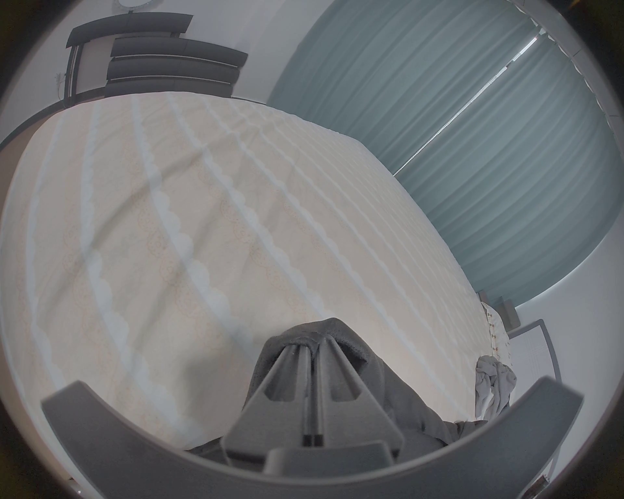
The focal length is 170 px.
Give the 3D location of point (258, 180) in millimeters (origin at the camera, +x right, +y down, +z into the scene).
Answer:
(-72, -94, 216)

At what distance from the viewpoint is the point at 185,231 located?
12.8 cm

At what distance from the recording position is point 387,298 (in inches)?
9.44

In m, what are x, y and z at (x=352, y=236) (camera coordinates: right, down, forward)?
(0.068, -0.021, 0.271)

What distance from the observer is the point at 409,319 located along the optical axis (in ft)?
0.798

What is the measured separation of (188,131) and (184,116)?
0.202 ft

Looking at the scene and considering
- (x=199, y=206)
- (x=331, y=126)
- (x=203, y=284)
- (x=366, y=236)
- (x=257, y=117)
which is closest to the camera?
(x=203, y=284)

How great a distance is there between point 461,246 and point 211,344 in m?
1.639

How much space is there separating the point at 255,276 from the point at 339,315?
0.099 metres

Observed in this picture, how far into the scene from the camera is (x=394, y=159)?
1.163 meters

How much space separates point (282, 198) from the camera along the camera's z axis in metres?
0.223

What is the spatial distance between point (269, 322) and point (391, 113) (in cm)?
156.2

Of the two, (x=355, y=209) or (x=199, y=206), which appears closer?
(x=199, y=206)

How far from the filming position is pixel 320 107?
1.282m

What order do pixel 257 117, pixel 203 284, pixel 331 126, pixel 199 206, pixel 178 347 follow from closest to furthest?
pixel 178 347, pixel 203 284, pixel 199 206, pixel 257 117, pixel 331 126

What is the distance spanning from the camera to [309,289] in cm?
17.3

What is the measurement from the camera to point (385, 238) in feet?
1.131

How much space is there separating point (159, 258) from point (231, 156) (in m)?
0.178

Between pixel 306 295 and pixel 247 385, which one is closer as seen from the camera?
pixel 247 385

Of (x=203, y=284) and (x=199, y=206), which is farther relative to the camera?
(x=199, y=206)

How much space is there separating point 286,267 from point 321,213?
12.1cm

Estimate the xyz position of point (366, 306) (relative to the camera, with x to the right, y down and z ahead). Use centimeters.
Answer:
(7.1, 7.4, 20.5)

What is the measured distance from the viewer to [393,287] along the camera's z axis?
0.263 metres
